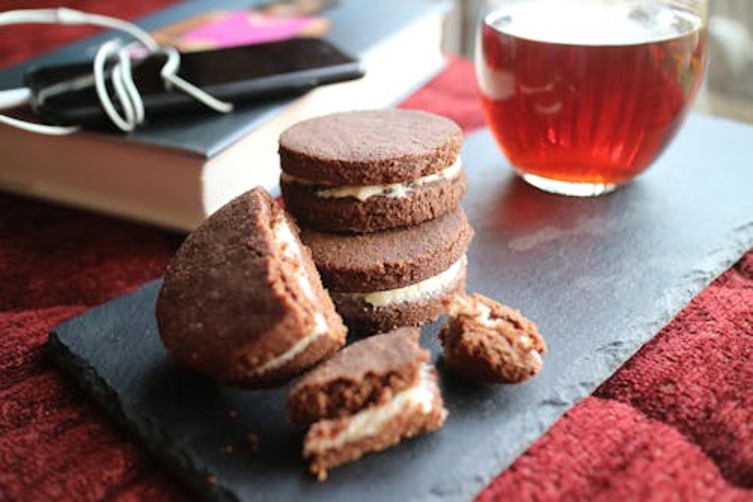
How long is the black smartphone seen at column 199, row 71 please (centimetres)? Just the number.
=> 12.3
How wide do my fingers need to spread to hold the cookie crumb seen at column 490, row 341 (centimetres)? Just the number.
=> 2.8
Please work out how wide the broken cookie piece seen at column 366, row 400 is. (in centimetres) Just the number.
=> 3.6
Edge to edge, how wide is the chocolate sandwich cookie seen at column 247, row 297 (centimetres)? Just the number.
=> 4.4
